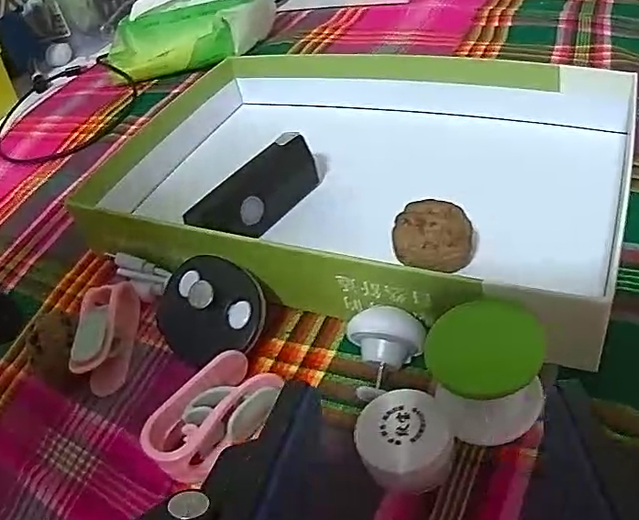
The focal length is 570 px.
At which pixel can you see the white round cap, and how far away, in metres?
(403, 438), 0.148 metres

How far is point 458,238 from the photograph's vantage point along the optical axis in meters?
0.199

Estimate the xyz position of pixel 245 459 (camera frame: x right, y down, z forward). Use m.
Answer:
(-0.014, 0.034, 0.093)

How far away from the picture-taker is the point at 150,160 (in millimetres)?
303

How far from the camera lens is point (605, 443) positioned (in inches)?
3.31

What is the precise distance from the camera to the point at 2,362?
0.795ft

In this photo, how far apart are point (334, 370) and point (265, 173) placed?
3.86 inches

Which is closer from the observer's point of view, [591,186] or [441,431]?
[441,431]

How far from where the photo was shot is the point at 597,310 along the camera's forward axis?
145mm

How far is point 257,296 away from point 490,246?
0.093 m

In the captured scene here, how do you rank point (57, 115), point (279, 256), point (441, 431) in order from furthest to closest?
point (57, 115), point (279, 256), point (441, 431)

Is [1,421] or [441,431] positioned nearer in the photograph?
[441,431]

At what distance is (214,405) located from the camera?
0.184m

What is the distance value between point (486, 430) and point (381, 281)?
5.7 centimetres

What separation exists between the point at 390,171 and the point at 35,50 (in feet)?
1.941

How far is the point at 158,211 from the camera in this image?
0.961 ft

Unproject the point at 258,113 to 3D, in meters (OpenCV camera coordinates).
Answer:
(-0.041, -0.092, 0.347)

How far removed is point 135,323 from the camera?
221 millimetres
